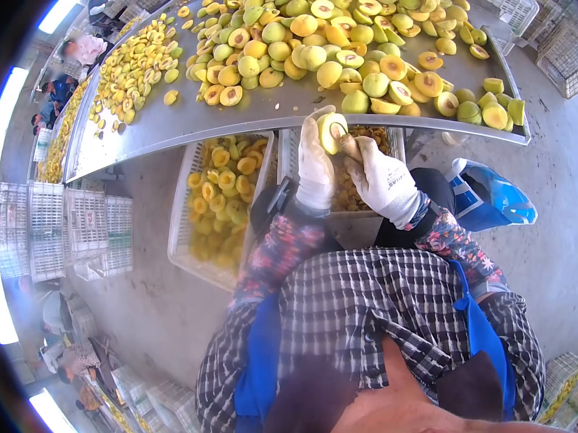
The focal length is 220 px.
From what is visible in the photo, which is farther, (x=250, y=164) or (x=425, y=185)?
(x=250, y=164)

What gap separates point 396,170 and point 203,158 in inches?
27.89

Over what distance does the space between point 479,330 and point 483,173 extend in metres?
0.624

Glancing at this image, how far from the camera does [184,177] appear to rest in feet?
2.423

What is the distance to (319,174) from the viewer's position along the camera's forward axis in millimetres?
295

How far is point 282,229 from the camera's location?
339mm

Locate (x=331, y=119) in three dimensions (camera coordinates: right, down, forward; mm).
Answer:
(54, -133, 278)

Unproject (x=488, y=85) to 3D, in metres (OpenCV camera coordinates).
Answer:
(0.446, -0.316, 0.285)

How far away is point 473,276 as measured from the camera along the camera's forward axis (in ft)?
0.831

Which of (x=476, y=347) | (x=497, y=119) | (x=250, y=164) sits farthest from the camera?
(x=250, y=164)

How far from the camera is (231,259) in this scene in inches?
31.08

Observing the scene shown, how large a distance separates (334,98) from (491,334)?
0.498 metres

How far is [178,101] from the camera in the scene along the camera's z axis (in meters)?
0.590

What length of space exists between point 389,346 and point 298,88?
52.2cm

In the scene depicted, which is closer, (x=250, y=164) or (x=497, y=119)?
(x=497, y=119)

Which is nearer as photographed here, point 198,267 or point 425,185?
point 425,185

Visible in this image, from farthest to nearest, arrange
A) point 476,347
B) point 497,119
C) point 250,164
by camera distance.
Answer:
point 250,164 > point 497,119 > point 476,347

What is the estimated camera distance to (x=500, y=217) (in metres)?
0.393

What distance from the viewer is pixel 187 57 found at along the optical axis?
59.5 centimetres

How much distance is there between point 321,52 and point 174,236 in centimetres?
76.6

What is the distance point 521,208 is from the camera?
39.4 cm

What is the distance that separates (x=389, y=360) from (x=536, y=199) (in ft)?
3.417

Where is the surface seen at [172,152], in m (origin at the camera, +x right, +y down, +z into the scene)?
(-0.717, -0.386, 1.182)
